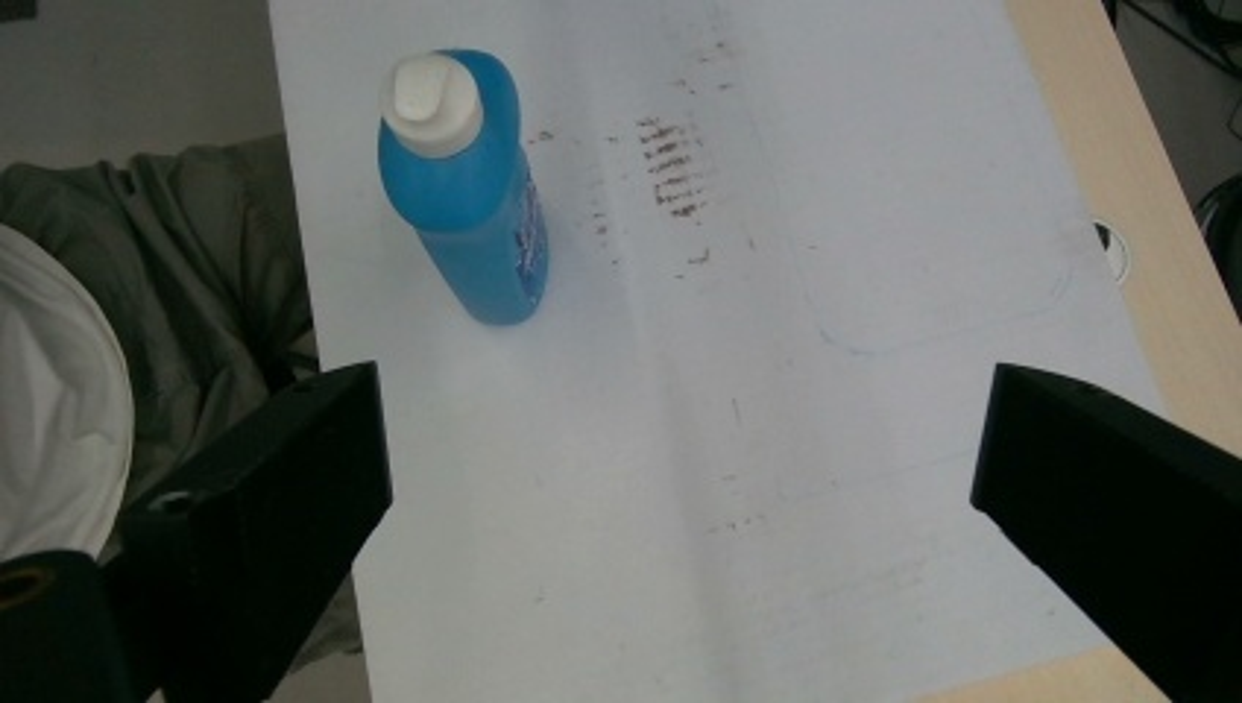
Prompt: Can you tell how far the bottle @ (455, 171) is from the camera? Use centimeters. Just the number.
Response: 22.8

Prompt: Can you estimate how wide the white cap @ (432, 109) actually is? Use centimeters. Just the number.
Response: 3.1

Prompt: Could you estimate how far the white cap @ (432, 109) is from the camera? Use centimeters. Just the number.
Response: 20.3

